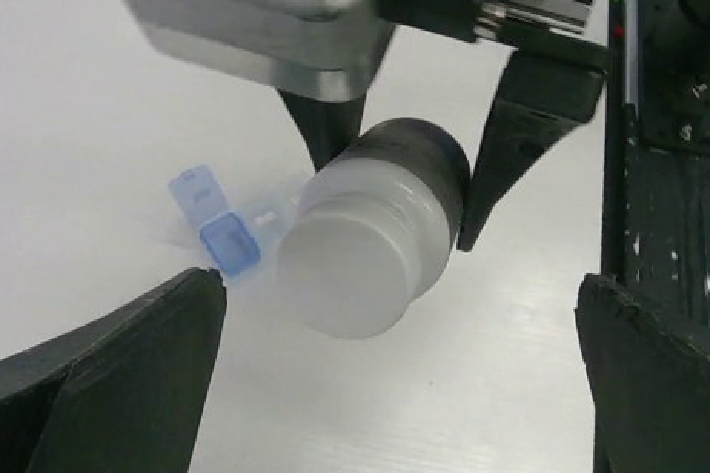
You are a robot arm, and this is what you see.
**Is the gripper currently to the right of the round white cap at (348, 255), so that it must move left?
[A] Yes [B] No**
[A] Yes

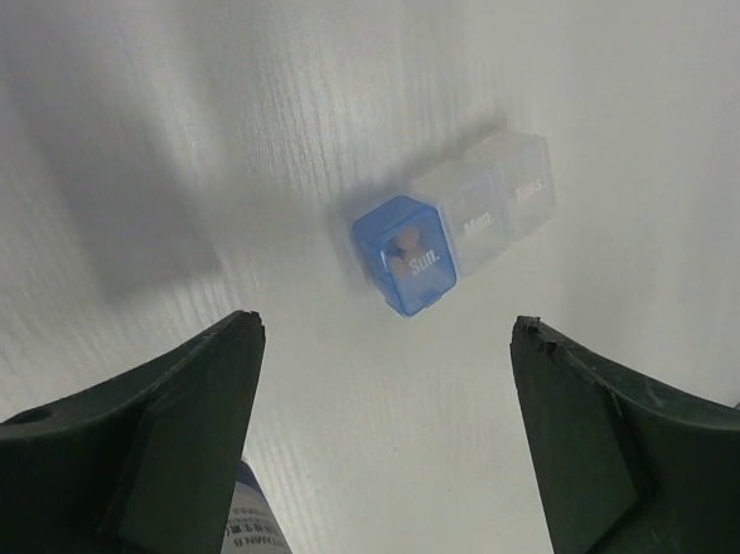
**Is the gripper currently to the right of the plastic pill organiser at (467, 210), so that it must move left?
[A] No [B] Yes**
[A] No

